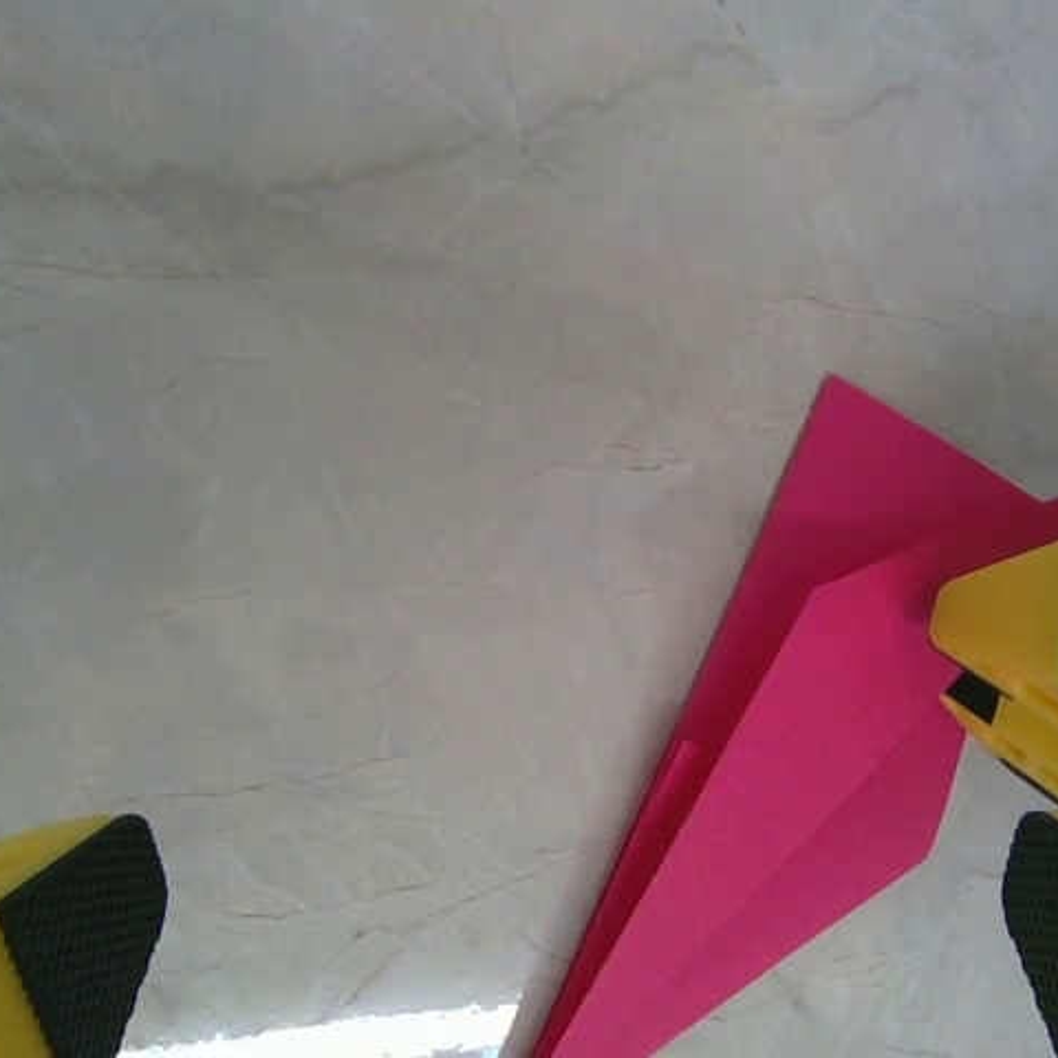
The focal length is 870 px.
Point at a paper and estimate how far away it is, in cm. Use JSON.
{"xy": [774, 821], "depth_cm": 20.0}
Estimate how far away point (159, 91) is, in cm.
14.7
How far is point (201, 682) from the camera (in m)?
0.150
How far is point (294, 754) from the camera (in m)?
0.157
